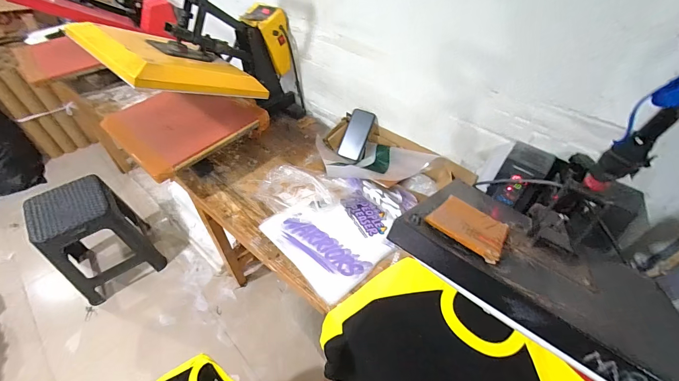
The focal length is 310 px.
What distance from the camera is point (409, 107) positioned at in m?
0.93

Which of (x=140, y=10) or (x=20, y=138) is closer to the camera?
(x=140, y=10)

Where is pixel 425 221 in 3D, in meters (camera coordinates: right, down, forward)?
(0.120, 0.043, 0.430)

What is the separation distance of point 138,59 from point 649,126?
881 mm

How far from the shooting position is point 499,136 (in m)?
0.80

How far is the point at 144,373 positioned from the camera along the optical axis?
1.32 meters

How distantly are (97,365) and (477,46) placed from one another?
1.83 meters

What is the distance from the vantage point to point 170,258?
155.6 centimetres

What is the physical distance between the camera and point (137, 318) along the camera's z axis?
140.3cm

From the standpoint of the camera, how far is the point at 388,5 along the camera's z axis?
806 mm

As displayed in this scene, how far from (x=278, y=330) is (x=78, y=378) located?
824 mm

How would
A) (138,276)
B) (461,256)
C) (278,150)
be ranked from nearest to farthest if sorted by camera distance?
(461,256), (278,150), (138,276)

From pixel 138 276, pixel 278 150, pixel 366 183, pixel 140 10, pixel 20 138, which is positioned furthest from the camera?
pixel 20 138

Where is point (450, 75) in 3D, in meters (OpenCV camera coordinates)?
(0.287, -0.298, 0.794)

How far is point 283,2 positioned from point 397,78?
0.45 m

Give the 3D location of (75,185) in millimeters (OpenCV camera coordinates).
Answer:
(-1088, -21, 1265)

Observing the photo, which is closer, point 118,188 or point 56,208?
point 56,208

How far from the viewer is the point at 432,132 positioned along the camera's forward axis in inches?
35.81

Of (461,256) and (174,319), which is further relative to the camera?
(174,319)

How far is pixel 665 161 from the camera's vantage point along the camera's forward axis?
0.63m

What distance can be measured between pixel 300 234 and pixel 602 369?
651 millimetres

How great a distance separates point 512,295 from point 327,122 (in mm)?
930

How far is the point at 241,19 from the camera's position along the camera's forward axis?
3.117 ft
